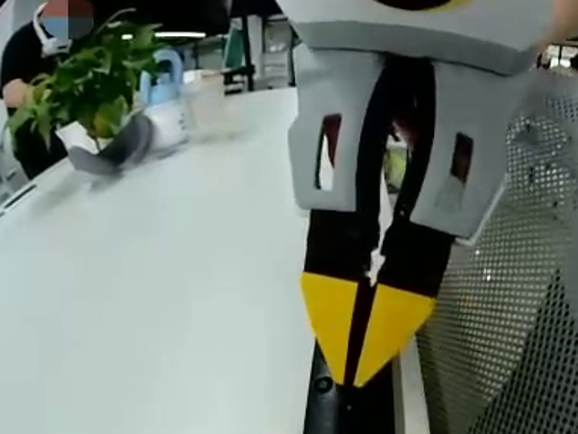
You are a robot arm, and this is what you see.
Who's closer to the camera, point [135, 313] or the black remote seen at [339, 428]? Reply in plain English.
=> From the camera's viewpoint, the closer of point [135, 313] and the black remote seen at [339, 428] is the black remote seen at [339, 428].
Quick one: depth of point [294, 251]? Reply in plain English.
=> The camera depth at point [294, 251] is 24.1cm.
Where along the depth axis is point [233, 384], counting from the camera? Reply in plain English.
=> The distance between the lens and point [233, 384] is 14.6cm.
depth from camera for point [80, 217]
Reply in plain English.
=> The z-distance from the camera to point [80, 217] is 39.6cm.
How far does point [468, 164] lie from the point of view of this shot? Reply in plain English.
=> Measured from the camera, point [468, 164] is 9.5cm away.
Looking at this photo, what's the depth of point [208, 331]? Reply in plain English.
=> Point [208, 331] lies at roughly 18.1cm from the camera.
